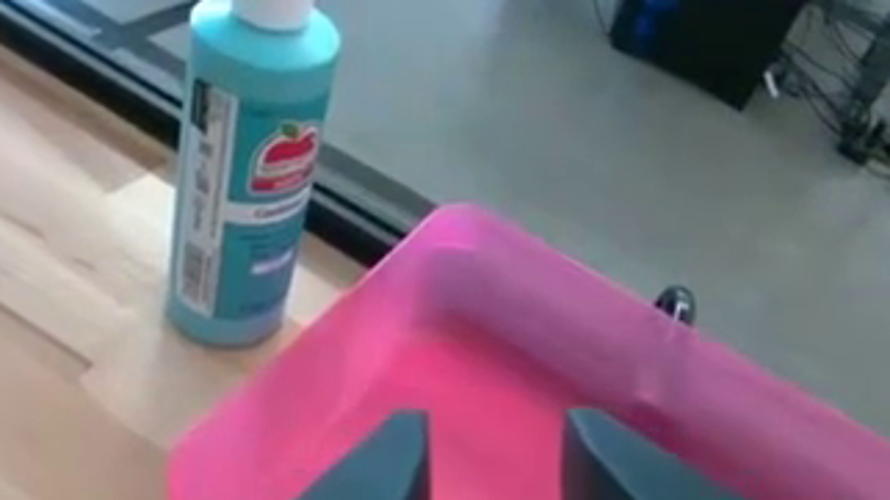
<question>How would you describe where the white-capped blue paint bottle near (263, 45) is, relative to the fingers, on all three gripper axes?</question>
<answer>Left: 6.3cm; up: 3.1cm; forward: 20.0cm.</answer>
